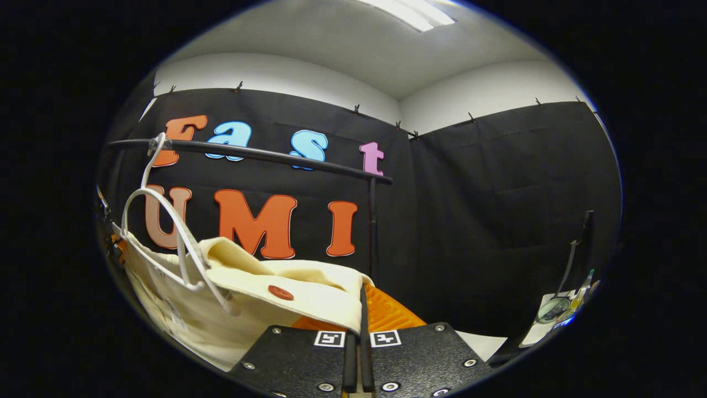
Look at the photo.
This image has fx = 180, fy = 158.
Prompt: Is the gap between the camera and the black rail at pixel x=248, y=155 smaller than 10 cm? Yes or no?
Response: no

Prompt: Is the gap between the camera and pixel x=378, y=163 smaller than 50 cm? Yes or no?
Response: no

Prompt: Is the gap between the camera and pixel x=310, y=132 smaller than 200 cm? Yes or no?
Response: yes

